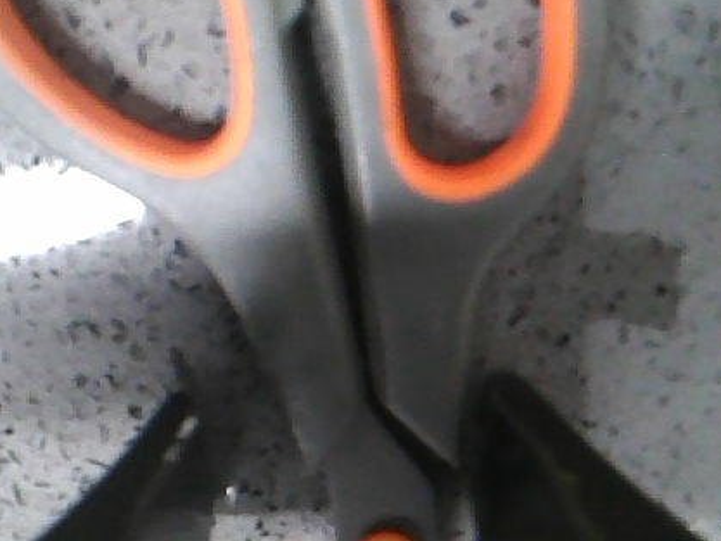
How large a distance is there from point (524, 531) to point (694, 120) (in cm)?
6.0

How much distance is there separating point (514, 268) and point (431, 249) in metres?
0.018

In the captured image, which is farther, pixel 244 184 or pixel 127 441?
pixel 127 441

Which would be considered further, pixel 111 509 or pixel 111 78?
pixel 111 78

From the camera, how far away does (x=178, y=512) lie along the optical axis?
95mm

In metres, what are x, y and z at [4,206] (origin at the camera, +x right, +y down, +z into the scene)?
(-0.048, -0.009, 0.113)

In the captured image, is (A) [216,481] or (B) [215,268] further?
(A) [216,481]

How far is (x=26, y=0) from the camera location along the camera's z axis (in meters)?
0.105

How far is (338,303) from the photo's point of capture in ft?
0.363

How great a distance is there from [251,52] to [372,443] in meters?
0.056

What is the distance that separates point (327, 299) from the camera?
0.361 ft

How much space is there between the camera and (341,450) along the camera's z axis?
12.0 cm

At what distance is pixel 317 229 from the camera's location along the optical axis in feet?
0.350

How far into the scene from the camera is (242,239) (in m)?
0.107

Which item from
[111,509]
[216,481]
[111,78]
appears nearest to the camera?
[111,509]

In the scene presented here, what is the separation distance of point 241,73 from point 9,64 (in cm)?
2.8

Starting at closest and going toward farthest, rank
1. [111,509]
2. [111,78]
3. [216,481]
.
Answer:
[111,509] → [111,78] → [216,481]

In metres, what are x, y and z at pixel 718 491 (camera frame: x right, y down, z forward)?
(0.054, 0.033, 0.133)

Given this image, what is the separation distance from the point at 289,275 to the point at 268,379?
2.2 cm

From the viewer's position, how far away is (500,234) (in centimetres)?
10.7

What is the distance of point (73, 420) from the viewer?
0.407ft

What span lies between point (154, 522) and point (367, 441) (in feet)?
0.130

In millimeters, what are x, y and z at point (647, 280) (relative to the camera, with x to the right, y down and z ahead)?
(40, 1, 121)
